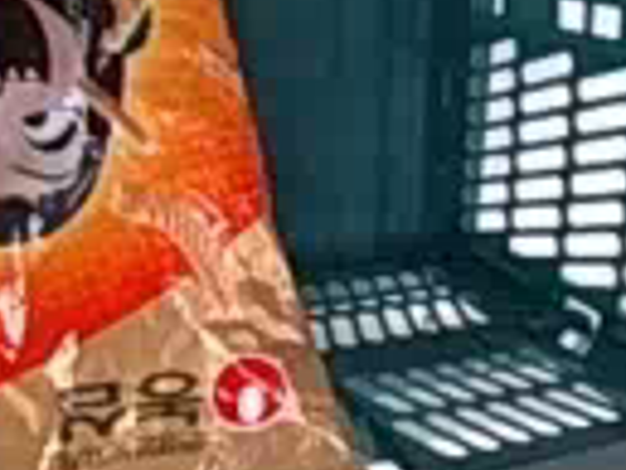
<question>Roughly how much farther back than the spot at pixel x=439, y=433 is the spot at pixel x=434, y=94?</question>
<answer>0.100 m</answer>
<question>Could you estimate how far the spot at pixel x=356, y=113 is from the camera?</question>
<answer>0.341 m</answer>
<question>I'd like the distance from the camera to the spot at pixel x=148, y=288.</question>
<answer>0.195 m</answer>
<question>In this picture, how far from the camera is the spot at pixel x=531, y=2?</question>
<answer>0.309 m</answer>
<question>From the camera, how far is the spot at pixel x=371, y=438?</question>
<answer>0.248 m</answer>
